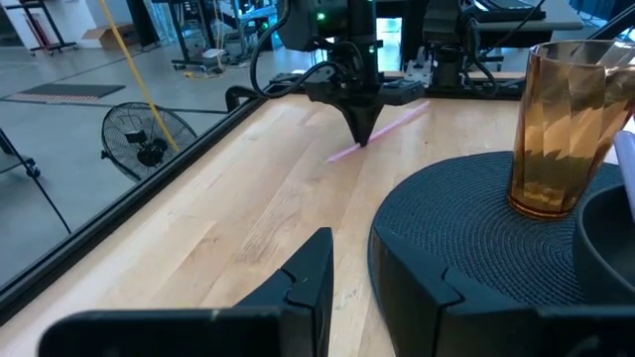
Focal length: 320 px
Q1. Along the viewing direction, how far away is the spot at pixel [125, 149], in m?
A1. Relative to the camera, the spot at pixel [125, 149] sits at a depth of 1.70 meters.

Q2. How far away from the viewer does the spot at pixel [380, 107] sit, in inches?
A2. The spot at pixel [380, 107] is at a depth of 18 inches.

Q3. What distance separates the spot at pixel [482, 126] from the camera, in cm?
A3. The spot at pixel [482, 126] is at a depth of 52 centimeters.

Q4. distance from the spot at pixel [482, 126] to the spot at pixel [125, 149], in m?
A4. Measured in 3D, the distance from the spot at pixel [482, 126] to the spot at pixel [125, 149] is 1.76 meters.

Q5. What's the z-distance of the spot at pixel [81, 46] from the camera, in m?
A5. The spot at pixel [81, 46] lies at roughly 5.71 meters from the camera.

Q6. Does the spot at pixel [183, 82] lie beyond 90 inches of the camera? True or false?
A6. true

